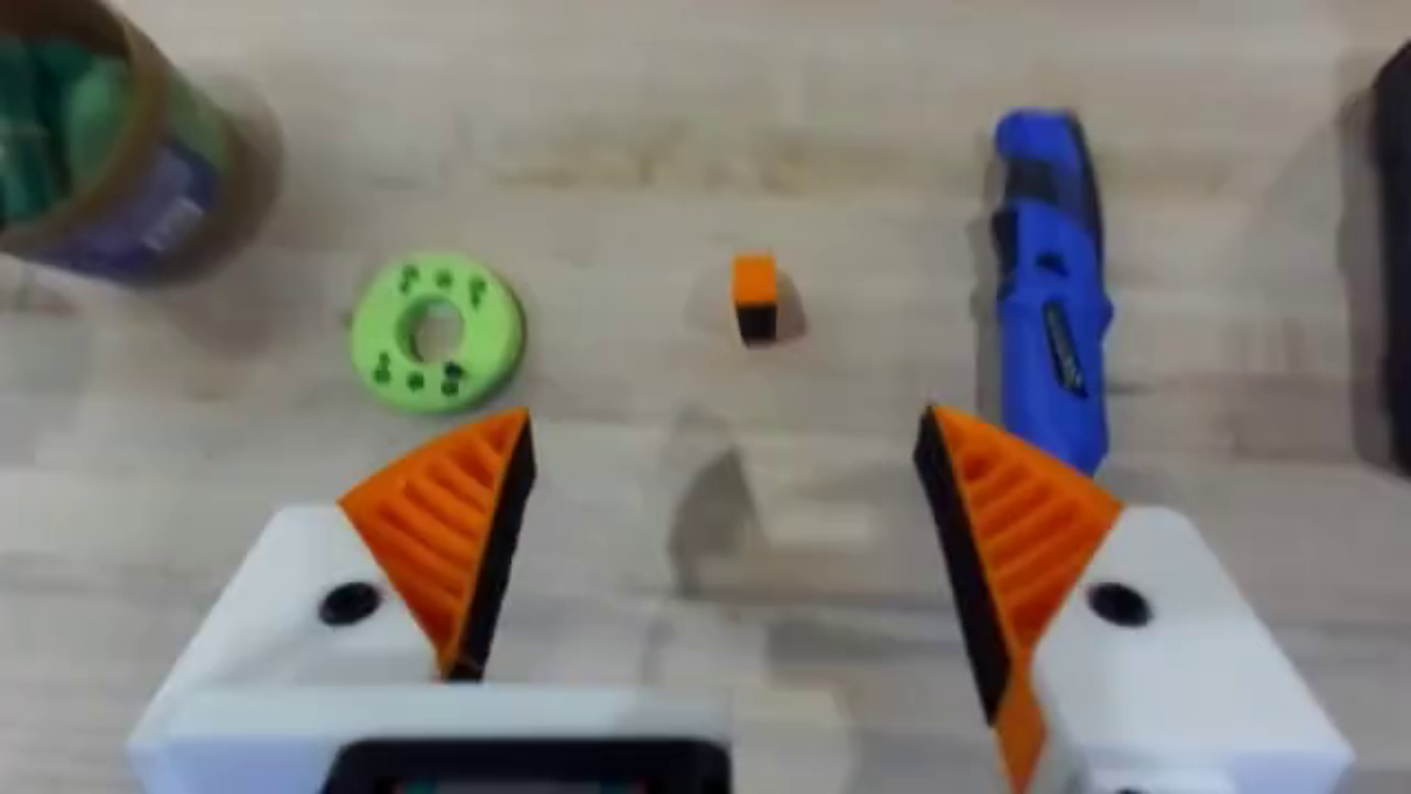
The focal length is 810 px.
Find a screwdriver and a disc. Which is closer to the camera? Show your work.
Screwdriver: at (1048, 290), depth ≈ 39.0 cm
Disc: at (437, 331), depth ≈ 44.7 cm
Compare the depths: 39.0 < 44.7
Answer: screwdriver
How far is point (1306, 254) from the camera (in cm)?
42.6
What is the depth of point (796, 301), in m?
0.439
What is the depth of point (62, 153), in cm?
39.6
